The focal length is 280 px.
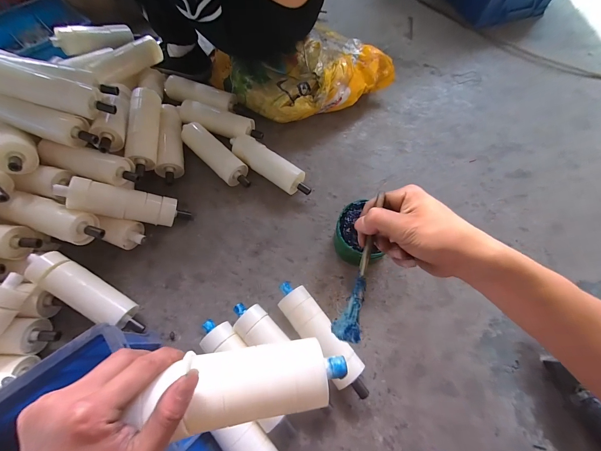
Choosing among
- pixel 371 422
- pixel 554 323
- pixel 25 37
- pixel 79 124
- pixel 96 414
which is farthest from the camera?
pixel 25 37

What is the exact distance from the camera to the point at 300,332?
483 millimetres

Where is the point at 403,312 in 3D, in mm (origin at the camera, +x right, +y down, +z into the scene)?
(205, 173, 546)

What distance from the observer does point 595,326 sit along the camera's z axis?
0.228m

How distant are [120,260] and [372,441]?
23.05 inches

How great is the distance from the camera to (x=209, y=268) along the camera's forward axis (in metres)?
0.569

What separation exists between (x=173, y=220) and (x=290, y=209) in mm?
251

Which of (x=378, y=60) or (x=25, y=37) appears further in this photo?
(x=25, y=37)

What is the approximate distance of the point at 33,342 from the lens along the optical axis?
481 mm

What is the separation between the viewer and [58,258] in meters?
0.495

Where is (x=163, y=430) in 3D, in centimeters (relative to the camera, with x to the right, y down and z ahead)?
(-9.6, 14.4, 19.4)

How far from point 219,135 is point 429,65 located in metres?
0.681

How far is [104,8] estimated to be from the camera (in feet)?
2.727

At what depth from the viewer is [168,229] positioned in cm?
60.0

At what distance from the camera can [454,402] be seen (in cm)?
49.1

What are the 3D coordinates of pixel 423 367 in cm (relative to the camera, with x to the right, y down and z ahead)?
(22.7, 26.3, 51.1)

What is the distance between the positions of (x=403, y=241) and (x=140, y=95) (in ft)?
2.206

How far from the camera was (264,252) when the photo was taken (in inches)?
23.46

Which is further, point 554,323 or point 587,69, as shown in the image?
point 587,69

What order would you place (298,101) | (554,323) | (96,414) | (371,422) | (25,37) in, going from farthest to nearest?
(25,37) > (298,101) > (371,422) > (554,323) > (96,414)

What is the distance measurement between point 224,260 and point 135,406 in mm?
376

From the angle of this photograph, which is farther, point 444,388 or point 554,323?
point 444,388

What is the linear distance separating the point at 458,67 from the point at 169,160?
88.0cm
